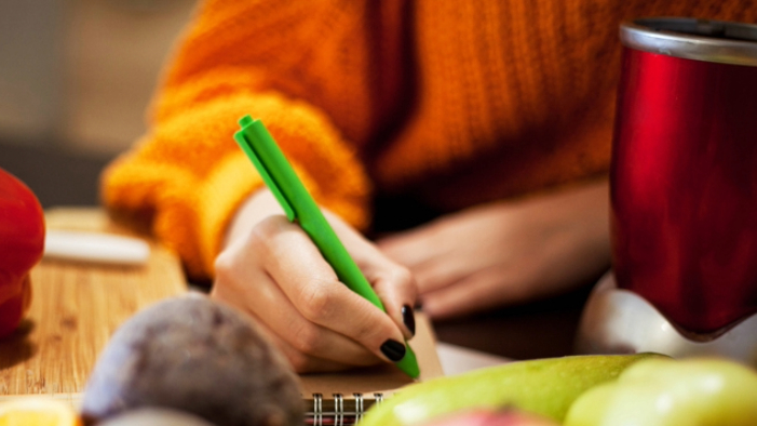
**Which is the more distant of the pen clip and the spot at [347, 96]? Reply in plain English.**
That would be the spot at [347, 96].

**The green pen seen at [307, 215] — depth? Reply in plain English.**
About 0.500 meters from the camera.

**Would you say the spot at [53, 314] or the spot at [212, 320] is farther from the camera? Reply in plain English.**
The spot at [53, 314] is the more distant one.

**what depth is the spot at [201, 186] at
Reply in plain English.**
Depth: 0.661 meters.

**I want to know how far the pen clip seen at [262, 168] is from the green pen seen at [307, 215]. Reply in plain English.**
Straight line: 0.031 meters.

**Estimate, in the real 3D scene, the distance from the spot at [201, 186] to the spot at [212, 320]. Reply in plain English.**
roughly 0.292 meters

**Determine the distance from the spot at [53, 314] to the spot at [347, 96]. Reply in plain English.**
Roughly 0.237 meters in a straight line.

